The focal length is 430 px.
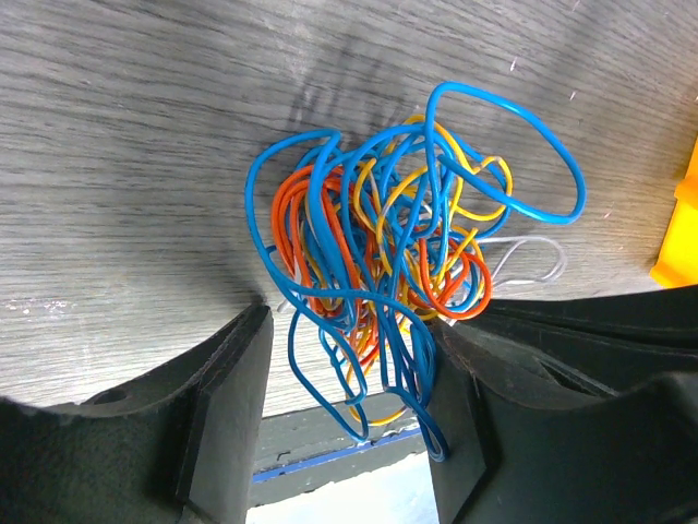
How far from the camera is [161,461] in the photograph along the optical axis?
2.44 inches

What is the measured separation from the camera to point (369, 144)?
0.357 feet

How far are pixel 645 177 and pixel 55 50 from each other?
0.24 m

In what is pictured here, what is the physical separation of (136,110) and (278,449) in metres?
0.20

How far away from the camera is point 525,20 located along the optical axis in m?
0.12

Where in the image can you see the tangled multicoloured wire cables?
[376, 246]

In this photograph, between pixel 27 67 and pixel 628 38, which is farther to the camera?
pixel 628 38

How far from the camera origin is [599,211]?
0.21m

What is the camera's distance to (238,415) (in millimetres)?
105

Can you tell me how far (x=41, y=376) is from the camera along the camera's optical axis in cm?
12.7

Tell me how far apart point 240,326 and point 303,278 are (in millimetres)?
23

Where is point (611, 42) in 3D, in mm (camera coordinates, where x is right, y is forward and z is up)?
(84, 136, 72)

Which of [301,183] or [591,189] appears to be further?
[591,189]

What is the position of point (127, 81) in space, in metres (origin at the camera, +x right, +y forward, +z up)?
(-0.045, 0.086, 0.037)

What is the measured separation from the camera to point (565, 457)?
5.2 centimetres

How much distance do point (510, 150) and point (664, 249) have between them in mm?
194

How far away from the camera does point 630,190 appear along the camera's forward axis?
209mm

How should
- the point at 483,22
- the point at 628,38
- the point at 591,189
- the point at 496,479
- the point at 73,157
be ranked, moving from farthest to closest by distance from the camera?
the point at 591,189 > the point at 628,38 > the point at 483,22 > the point at 73,157 > the point at 496,479
